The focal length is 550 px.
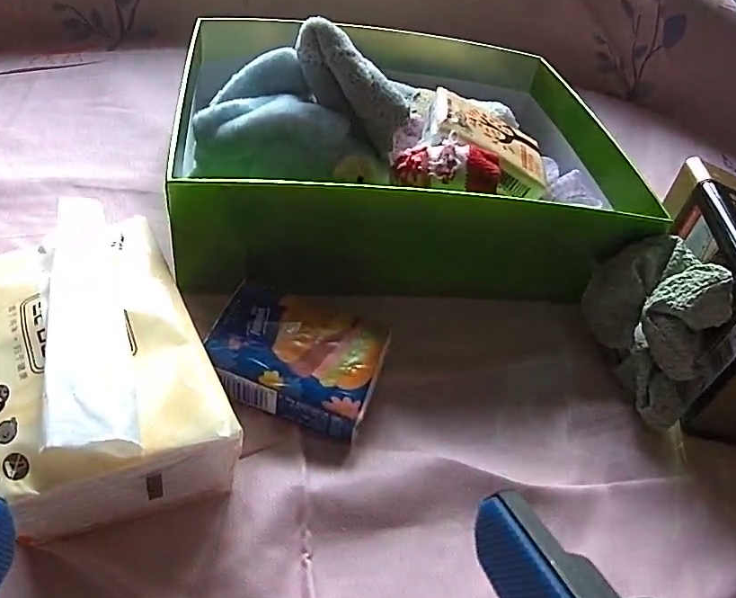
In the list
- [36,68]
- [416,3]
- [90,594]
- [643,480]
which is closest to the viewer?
[90,594]

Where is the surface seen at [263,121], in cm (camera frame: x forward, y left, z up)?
(23.8, 4.5, 8.1)

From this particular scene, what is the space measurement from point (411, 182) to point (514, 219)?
0.055 metres

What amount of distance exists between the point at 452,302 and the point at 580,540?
5.56 inches

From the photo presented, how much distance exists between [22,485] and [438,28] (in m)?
0.571

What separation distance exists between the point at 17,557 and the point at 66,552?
21 mm

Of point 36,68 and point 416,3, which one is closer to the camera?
point 36,68

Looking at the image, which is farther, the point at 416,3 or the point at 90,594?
the point at 416,3

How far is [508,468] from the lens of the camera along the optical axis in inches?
9.29

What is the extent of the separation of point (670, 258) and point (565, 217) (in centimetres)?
7.2

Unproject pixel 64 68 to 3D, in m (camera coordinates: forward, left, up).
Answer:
(0.402, 0.255, 0.211)

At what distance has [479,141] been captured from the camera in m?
0.290

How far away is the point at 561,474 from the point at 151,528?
18.2 cm

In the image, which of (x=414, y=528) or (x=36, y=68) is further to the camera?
(x=36, y=68)

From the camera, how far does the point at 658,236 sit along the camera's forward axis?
282mm

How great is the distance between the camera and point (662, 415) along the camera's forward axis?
0.841 feet

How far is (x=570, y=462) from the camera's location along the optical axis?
244 mm

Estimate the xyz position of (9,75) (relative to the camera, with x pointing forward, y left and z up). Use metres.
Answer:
(0.383, 0.303, 0.208)

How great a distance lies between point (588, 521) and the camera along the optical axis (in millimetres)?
225

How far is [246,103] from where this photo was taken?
0.244 meters

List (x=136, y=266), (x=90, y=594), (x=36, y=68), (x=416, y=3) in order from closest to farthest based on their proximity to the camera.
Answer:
(x=90, y=594) → (x=136, y=266) → (x=36, y=68) → (x=416, y=3)

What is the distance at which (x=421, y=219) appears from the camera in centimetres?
25.4

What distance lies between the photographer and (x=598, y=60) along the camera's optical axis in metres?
0.585
